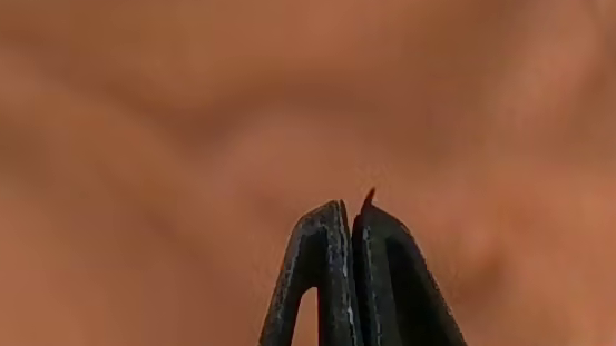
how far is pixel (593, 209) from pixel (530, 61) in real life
6.1 centimetres
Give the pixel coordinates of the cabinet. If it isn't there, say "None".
None
